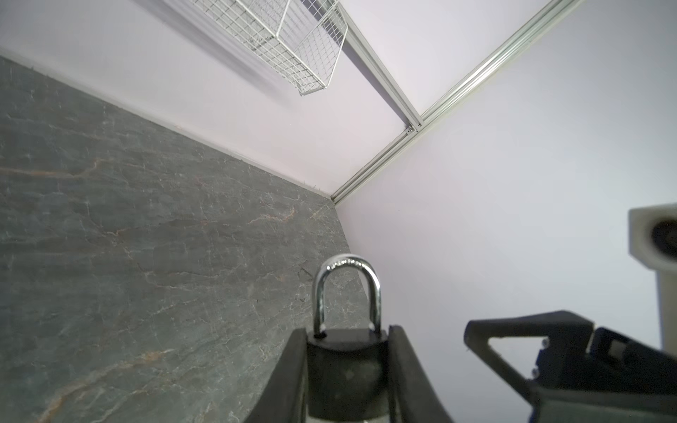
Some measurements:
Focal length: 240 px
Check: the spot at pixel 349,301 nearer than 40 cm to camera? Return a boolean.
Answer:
false
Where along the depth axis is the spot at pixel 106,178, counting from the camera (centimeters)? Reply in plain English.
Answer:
The depth is 36 cm.
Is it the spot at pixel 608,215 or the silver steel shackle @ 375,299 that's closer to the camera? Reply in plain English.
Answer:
The closer one is the silver steel shackle @ 375,299.
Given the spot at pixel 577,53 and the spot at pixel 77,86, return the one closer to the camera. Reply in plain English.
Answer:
The spot at pixel 77,86 sits closer.
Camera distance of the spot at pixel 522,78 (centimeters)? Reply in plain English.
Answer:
Looks like 65 cm.
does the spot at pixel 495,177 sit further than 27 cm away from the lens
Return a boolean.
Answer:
true
